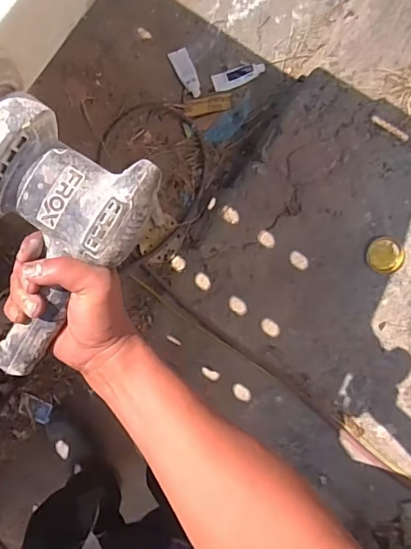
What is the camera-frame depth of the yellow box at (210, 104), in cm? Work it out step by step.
Edge pixels: (183, 111), (231, 99)
True size parallel to the image plane ≈ 14.5 cm
Size in the image = √((231 − 183)² + (111 − 99)²) = 49 px
Focal length ≈ 470 px
Distance from the camera = focal length × true size ÷ size in the image = 470 × 14.5 ÷ 49 = 139.1 cm
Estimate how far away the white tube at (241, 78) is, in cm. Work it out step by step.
Edge pixels: (212, 86), (265, 67)
True size parallel to the image plane ≈ 16.6 cm
Size in the image = √((265 − 212)² + (86 − 67)²) = 56 px
Distance from the camera = focal length × true size ÷ size in the image = 470 × 16.6 ÷ 56 = 139.3 cm
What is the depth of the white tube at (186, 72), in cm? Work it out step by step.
Edge pixels: (175, 50), (197, 97)
True size parallel to the image plane ≈ 15.4 cm
Size in the image = √((197 − 175)² + (97 − 50)²) = 52 px
Distance from the camera = focal length × true size ÷ size in the image = 470 × 15.4 ÷ 52 = 139.2 cm
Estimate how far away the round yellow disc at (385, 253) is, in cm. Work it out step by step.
Edge pixels: (364, 255), (405, 255)
True size parallel to the image plane ≈ 10.9 cm
Size in the image = 405 − 364 = 41 px
Distance from the camera = focal length × true size ÷ size in the image = 470 × 10.9 ÷ 41 = 125.0 cm
